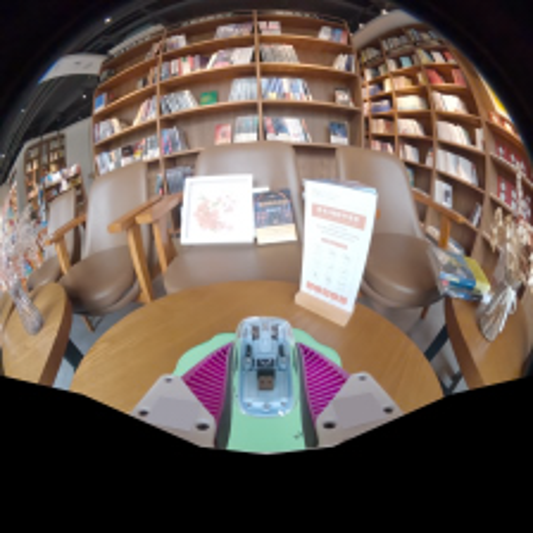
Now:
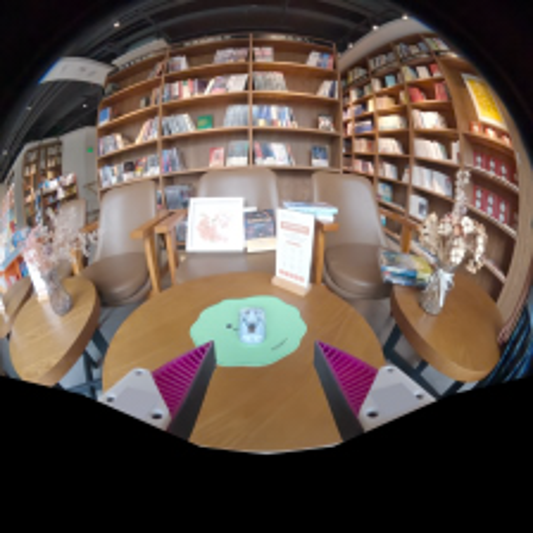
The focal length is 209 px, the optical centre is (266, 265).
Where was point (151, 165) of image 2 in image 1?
[150, 147]
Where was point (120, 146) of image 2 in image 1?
[117, 130]
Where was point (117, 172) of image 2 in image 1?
[115, 158]
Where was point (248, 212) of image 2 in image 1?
[259, 193]
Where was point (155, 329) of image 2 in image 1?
[119, 379]
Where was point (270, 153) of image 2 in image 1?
[283, 129]
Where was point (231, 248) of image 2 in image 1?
[238, 239]
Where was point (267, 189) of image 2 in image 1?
[282, 164]
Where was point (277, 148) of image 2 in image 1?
[290, 124]
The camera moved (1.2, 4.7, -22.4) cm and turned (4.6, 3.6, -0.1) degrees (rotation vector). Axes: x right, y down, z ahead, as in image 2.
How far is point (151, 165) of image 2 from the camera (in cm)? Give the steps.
Match in image 1: (150, 147)
Lens distortion: too large to triangulate
Estimated depth ≈ 170.2 cm
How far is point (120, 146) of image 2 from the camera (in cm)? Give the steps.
Match in image 1: (117, 130)
Lens distortion: too large to triangulate
Estimated depth ≈ 148.9 cm
